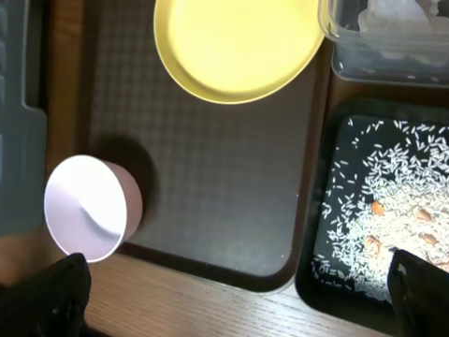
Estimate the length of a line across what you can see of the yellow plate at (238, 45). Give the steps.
True size: about 16.4 cm
Opposite edges: (158, 51), (315, 51)
Apparent size = 315 - 158 = 157 px
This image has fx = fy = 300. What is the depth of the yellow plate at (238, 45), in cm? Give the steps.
Distance from the camera = focal length * true size / apparent size = 300 * 16.4 / 157 = 31.3 cm
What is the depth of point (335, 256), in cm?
29.1
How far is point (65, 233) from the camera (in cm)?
35.4
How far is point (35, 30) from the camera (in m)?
0.390
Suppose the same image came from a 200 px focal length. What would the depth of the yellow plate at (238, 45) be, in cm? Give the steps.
Distance from the camera = focal length * true size / apparent size = 200 * 16.4 / 157 = 20.9 cm
